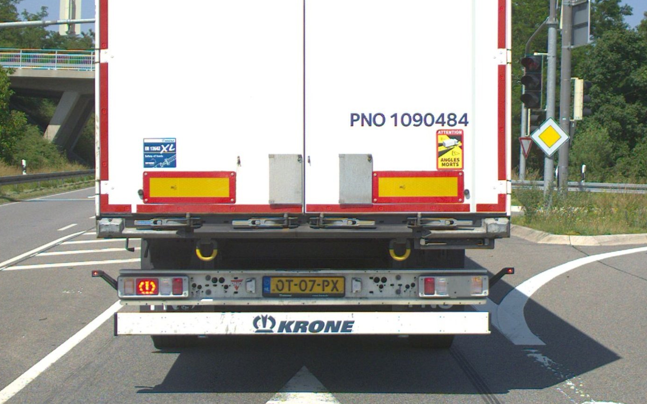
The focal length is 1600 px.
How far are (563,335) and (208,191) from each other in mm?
5069

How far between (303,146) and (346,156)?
28cm

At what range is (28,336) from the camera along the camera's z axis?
1344 cm

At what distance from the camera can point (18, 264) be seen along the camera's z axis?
2175cm

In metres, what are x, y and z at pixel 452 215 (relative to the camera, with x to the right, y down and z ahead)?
(0.79, 0.08, 9.82)

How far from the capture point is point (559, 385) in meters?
10.9

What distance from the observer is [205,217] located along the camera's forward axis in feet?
32.0

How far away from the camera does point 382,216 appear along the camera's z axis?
980cm

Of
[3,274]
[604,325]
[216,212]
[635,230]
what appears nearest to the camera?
[216,212]

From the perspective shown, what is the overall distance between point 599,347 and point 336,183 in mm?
3874

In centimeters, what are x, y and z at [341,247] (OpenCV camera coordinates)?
(14, 33, 1177)

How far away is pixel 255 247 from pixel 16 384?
6.69 feet

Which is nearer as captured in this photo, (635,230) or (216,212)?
(216,212)

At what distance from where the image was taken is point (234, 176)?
402 inches

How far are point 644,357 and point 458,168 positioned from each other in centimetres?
311

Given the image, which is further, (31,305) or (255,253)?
(31,305)

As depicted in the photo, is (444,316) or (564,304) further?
(564,304)

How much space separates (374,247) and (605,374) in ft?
6.20

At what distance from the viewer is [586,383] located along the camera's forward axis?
10909mm

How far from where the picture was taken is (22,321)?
580 inches

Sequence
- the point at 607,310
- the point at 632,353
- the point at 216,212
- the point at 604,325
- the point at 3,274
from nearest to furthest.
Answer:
the point at 216,212 < the point at 632,353 < the point at 604,325 < the point at 607,310 < the point at 3,274

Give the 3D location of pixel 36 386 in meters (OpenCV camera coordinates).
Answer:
(-1.90, 1.21, 10.62)

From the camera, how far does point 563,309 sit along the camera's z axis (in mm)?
16063
